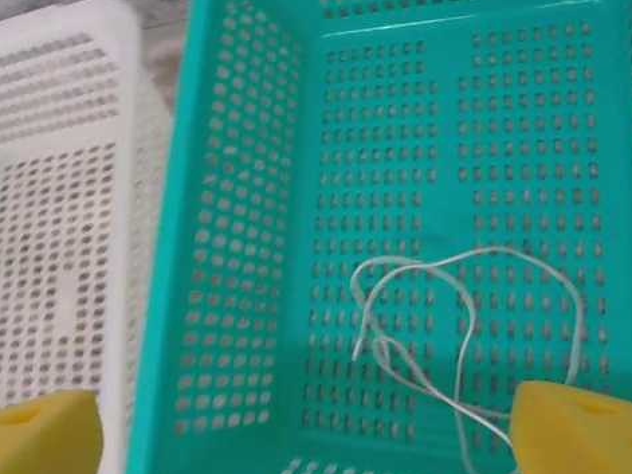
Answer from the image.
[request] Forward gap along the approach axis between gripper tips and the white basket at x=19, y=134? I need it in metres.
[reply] 0.36 metres
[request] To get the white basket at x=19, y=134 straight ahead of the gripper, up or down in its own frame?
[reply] down
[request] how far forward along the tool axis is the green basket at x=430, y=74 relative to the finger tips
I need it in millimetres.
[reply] 281 millimetres
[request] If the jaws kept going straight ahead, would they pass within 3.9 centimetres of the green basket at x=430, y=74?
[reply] nope
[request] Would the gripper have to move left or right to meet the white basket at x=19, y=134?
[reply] left
